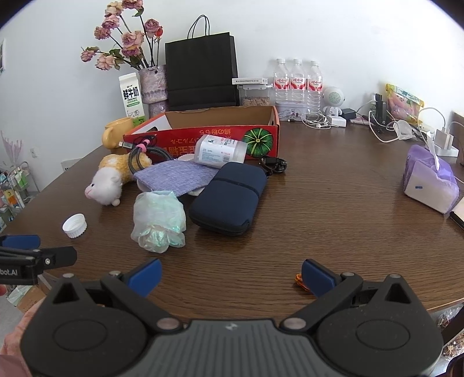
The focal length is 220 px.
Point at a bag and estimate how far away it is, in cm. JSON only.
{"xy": [202, 64], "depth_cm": 62.0}
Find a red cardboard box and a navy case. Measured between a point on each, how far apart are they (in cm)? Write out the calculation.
Red cardboard box: at (177, 131), depth ≈ 38.5 cm
Navy case: at (224, 208), depth ≈ 24.1 cm
Offset across the image ≈ 17.7 cm
Depth offset = 38.5 − 24.1 = 14.4 cm
Distance = √(offset across the image² + depth offset²) = √(17.7² + 14.4²) = 22.8 cm
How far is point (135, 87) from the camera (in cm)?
65.1
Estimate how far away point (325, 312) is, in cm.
6.0
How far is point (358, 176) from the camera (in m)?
0.342
